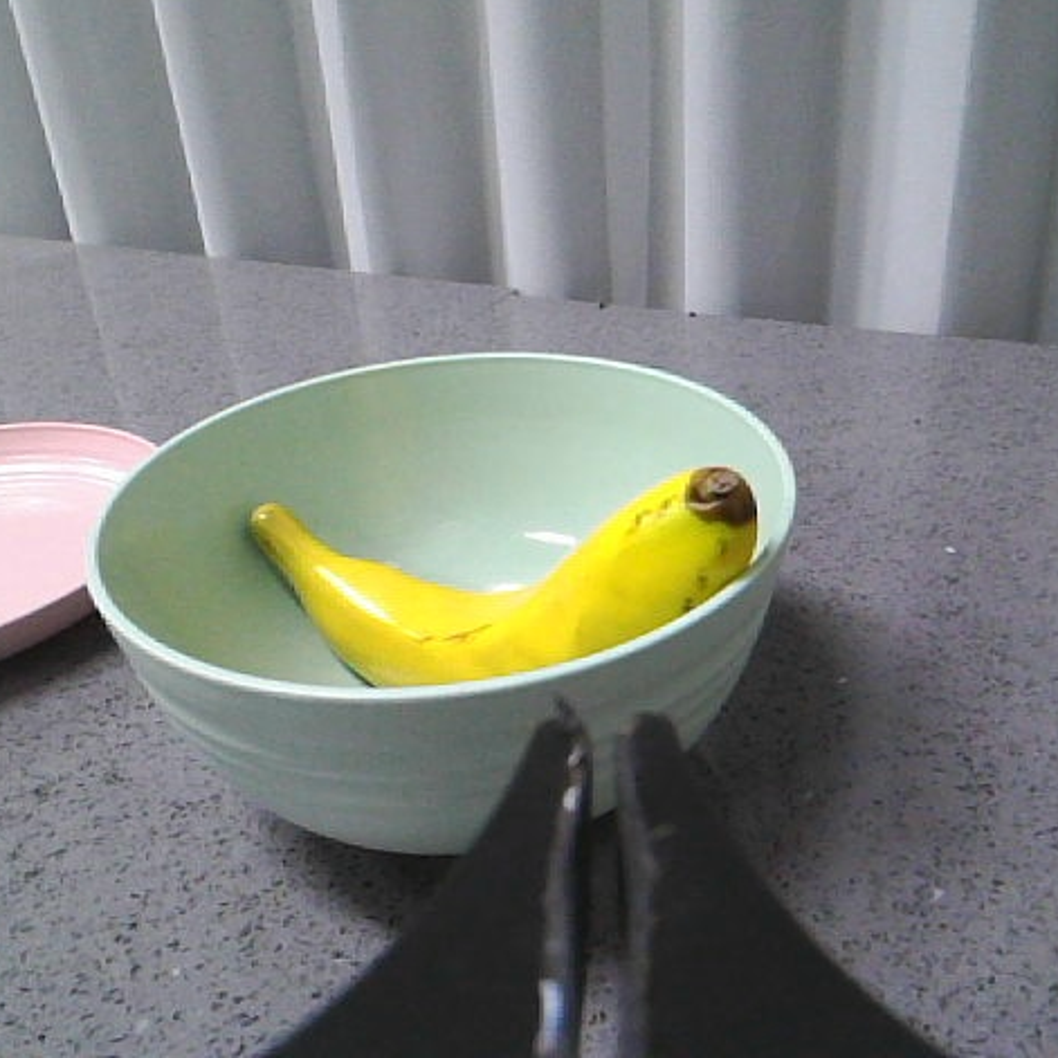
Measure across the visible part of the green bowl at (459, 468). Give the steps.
True size ~ 16.8 cm
Opposite edges: (143, 682), (793, 501)
Size in the image = sqrt((793 - 143)**2 + (682 - 501)**2) = 675 px
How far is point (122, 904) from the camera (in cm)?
30.8
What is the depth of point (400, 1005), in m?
0.067
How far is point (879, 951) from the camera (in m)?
0.286
